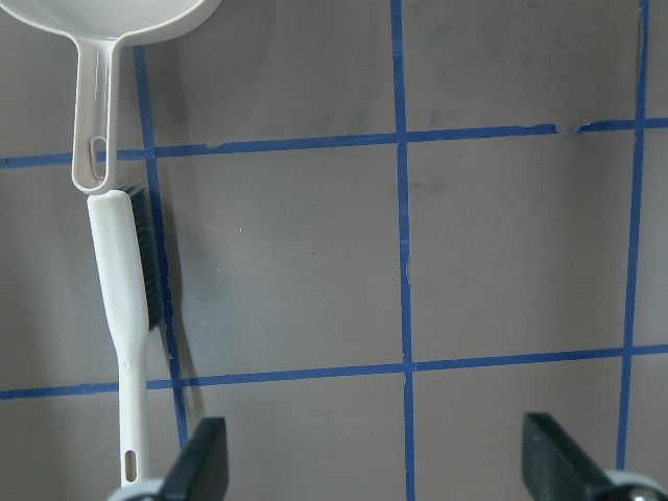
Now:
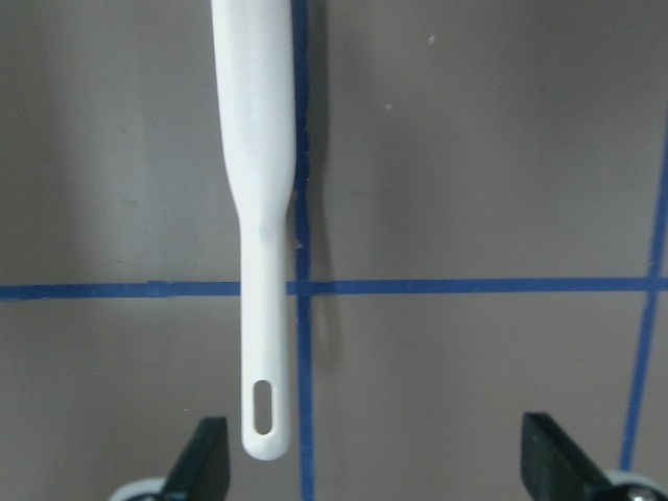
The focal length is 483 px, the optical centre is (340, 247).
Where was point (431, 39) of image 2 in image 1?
[239, 229]
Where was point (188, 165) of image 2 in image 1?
[98, 313]
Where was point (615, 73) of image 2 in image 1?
[360, 239]
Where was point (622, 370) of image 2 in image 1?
[401, 425]
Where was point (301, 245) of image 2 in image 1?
[172, 357]
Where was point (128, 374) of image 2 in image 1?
[71, 443]
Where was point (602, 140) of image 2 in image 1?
[359, 280]
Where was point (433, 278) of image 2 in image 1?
[262, 372]
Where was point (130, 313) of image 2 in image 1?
[70, 405]
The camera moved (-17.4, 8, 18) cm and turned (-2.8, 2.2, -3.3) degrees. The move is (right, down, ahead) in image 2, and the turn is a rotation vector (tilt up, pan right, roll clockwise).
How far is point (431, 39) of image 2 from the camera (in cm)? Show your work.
Match in image 1: (239, 229)
Lens distortion: small
Corrected for the turn = (239, 229) rotated by (2.8, -2.2, 3.3) degrees = (221, 199)
Disparity in x = 221 - 431 = -210 px
Pixels from centre = 221 - 340 = -119 px
Depth = (focal length * move right - pixels from centre * move ahead) / disparity = (483 * (-17.4) - (-119) * 18) / (-210) = (-8404.2 - (-2142)) / (-210) = -6262.2 / (-210) = 29.8 cm
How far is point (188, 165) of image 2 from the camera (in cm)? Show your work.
Match in image 1: (98, 313)
Lens distortion: small
Corrected for the turn = (98, 313) rotated by (2.8, -2.2, 3.3) degrees = (73, 275)
Disparity in x = 73 - 188 = -115 px
Pixels from centre = 73 - 340 = -267 px
Depth = (focal length * move right - pixels from centre * move ahead) / disparity = (483 * (-17.4) - (-267) * 18) / (-115) = (-8404.2 - (-4806)) / (-115) = -3598.2 / (-115) = 31.3 cm
